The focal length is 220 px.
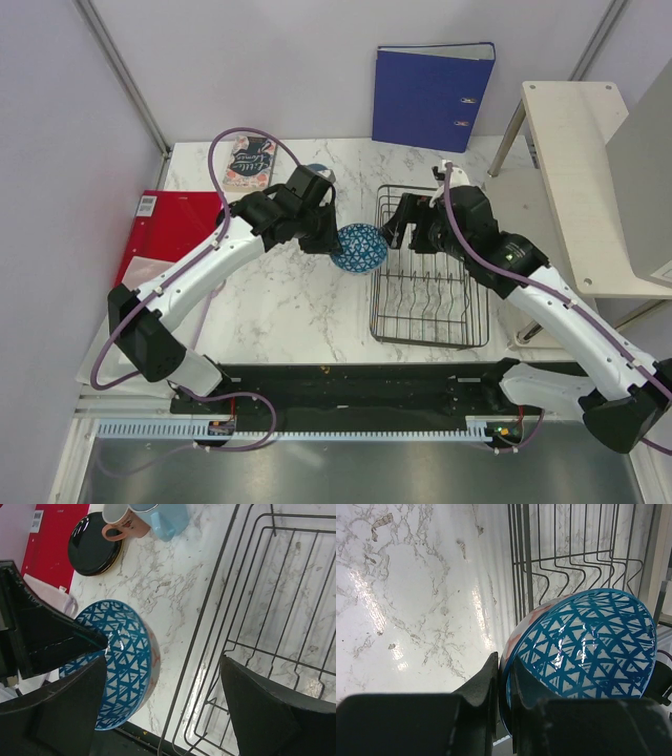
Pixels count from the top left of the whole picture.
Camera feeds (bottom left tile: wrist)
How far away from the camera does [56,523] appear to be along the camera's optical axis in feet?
2.09

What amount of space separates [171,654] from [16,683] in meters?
0.28

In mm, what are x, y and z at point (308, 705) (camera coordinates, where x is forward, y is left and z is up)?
(68, -44, -24)

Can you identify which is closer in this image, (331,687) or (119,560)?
(331,687)

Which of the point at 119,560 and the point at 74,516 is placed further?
the point at 74,516

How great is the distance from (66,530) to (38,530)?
4.96 inches

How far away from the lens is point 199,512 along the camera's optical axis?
433 millimetres

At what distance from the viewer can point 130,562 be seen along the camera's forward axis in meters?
0.50

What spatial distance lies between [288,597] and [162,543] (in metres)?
0.27

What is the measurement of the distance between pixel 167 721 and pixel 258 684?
356 mm

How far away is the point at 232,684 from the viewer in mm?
120

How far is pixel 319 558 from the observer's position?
1.093 feet

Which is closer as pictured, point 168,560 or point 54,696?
point 54,696

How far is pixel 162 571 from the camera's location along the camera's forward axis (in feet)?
1.50

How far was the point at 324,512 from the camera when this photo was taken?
1.104 ft

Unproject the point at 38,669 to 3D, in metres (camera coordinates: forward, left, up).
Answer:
(0.202, 0.120, -0.037)

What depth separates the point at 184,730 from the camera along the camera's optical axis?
0.41 metres
